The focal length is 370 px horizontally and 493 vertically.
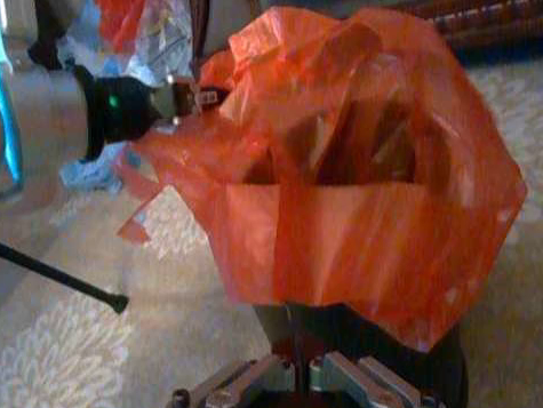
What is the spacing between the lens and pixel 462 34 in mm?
749

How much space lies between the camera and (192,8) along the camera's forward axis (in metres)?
0.990

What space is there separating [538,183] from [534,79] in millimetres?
242

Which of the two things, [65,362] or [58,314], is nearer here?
[65,362]

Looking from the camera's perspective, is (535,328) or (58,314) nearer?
(535,328)

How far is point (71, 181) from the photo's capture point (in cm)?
116.0

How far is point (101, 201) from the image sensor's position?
1131 millimetres

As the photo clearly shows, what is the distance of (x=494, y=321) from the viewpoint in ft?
1.611

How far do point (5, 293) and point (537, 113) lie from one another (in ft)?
4.206

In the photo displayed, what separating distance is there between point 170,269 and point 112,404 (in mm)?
243

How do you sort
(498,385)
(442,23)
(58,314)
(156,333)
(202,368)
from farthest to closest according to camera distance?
(58,314) > (442,23) > (156,333) > (202,368) > (498,385)

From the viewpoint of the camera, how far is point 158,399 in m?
0.589

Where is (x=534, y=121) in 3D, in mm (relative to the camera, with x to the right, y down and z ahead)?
(481, -113, 683)

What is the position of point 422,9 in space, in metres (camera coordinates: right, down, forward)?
(0.306, -0.295, 0.766)

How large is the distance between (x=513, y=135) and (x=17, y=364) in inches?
41.03

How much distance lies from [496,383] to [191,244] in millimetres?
605

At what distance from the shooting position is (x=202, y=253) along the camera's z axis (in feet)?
2.630

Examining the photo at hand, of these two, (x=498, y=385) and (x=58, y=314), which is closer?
(x=498, y=385)

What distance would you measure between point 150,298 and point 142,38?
2.131 ft

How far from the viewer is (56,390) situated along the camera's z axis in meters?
0.681

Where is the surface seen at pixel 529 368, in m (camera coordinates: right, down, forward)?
(0.312, 0.149, 0.440)

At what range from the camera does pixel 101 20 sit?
4.123ft

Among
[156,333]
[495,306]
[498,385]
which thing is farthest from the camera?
[156,333]
